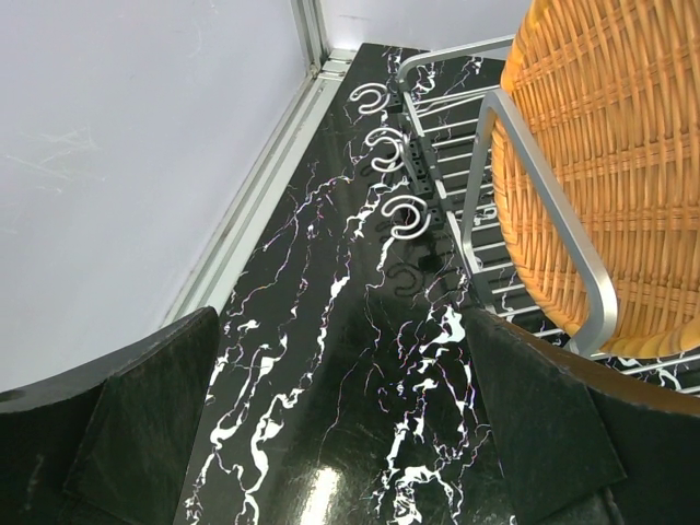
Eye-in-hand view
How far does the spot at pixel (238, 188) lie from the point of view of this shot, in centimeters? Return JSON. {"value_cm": 58.2}
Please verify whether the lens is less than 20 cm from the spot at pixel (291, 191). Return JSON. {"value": false}
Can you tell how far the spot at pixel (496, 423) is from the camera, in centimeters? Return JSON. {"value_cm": 12.3}
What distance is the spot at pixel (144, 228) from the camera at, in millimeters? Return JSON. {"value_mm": 447}
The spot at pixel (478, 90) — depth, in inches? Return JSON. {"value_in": 21.0}
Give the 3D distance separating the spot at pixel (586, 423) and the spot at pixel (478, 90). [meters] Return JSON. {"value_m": 0.534}
